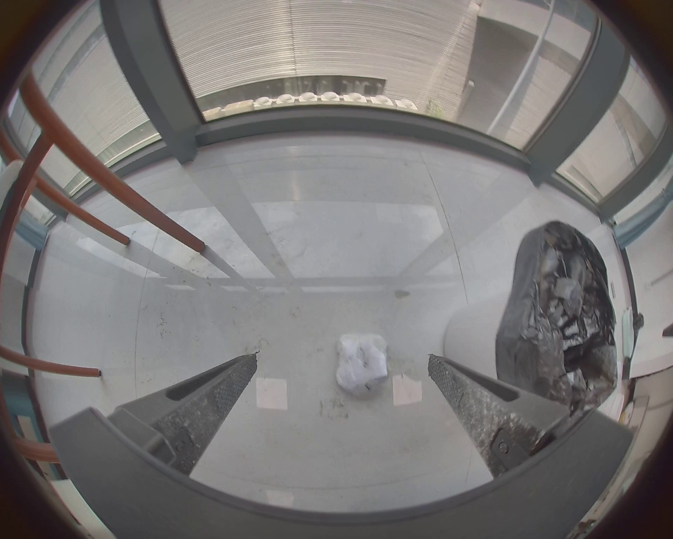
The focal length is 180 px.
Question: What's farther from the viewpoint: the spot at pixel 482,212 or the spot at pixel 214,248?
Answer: The spot at pixel 482,212

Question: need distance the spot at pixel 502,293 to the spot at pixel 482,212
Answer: ~245 mm

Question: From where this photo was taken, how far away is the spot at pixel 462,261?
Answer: ~385 mm

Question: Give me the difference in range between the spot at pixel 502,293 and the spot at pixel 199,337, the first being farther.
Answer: ~53 mm

